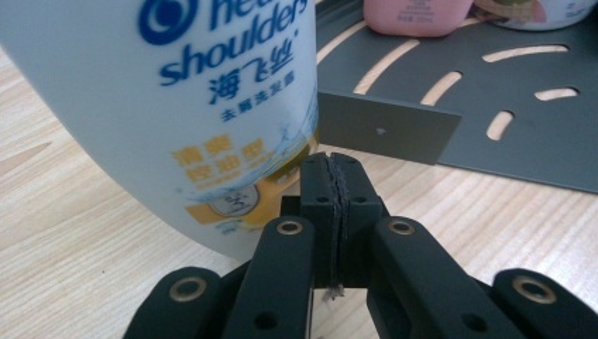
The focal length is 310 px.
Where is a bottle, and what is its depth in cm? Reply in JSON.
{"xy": [412, 17], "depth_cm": 20.0}
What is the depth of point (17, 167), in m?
0.185
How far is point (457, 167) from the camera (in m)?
0.162
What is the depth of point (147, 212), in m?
0.163
